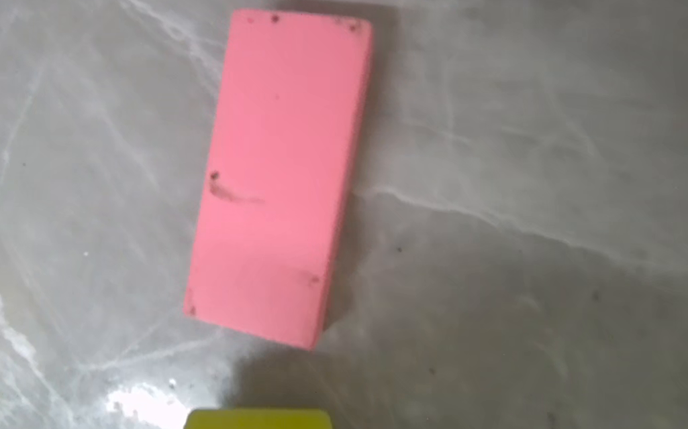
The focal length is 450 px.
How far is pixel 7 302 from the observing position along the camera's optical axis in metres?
0.11

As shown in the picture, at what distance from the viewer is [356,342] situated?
102mm

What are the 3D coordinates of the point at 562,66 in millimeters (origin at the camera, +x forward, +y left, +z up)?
(101, -42, 27)

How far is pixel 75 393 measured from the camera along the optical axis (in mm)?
106

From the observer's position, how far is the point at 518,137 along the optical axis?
101mm

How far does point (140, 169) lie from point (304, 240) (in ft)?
0.16

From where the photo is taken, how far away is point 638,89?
0.10 metres

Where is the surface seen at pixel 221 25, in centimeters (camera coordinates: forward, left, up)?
(10.6, 3.0, 4.2)

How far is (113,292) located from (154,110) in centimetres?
4.4

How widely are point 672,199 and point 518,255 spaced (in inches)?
1.11

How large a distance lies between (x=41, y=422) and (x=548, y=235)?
0.427 feet

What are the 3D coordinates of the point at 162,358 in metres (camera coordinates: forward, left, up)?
(0.105, 0.045, -0.033)

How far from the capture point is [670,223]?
9.9cm

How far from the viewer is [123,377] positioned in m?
0.10

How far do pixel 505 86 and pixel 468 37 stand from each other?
0.01 meters

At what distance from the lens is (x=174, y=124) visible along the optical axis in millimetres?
106

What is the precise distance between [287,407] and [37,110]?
9.6 centimetres

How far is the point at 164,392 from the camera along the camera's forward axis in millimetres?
105
